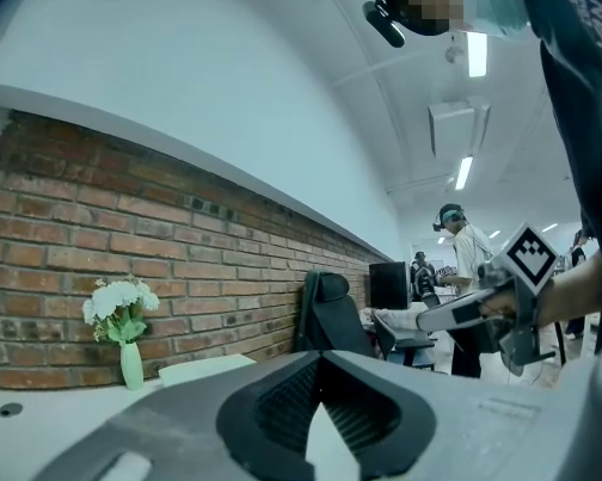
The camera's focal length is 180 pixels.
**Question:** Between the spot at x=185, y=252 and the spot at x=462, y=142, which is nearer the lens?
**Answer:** the spot at x=185, y=252

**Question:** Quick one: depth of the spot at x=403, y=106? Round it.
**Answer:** 1.9m

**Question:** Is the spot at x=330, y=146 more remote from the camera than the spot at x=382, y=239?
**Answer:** no

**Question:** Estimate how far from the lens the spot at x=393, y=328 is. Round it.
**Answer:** 1.4m

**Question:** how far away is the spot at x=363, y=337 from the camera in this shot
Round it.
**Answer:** 0.9m

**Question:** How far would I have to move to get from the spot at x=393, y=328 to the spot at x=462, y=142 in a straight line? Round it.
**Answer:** 2.8m

